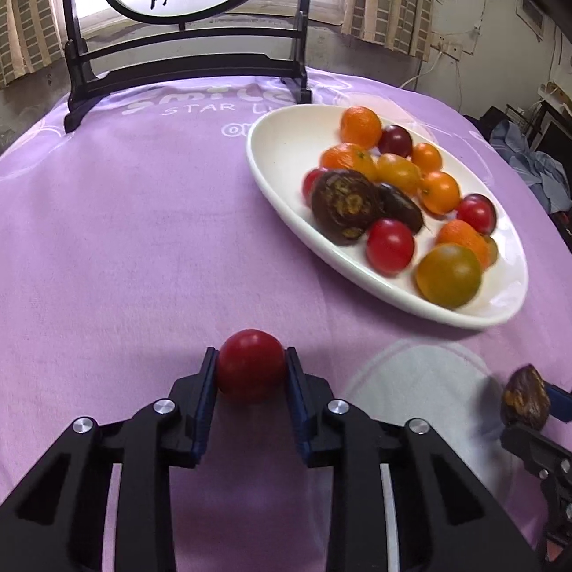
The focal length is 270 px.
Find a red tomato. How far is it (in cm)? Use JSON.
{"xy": [251, 365], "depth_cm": 10.0}
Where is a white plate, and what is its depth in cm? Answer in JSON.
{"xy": [284, 145], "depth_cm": 20.5}
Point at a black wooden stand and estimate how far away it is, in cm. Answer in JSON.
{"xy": [183, 66], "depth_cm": 29.3}
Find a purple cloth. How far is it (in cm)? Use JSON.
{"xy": [100, 246], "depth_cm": 15.9}
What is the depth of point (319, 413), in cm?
7.8
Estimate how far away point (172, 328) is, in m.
0.134
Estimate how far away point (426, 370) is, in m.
0.124
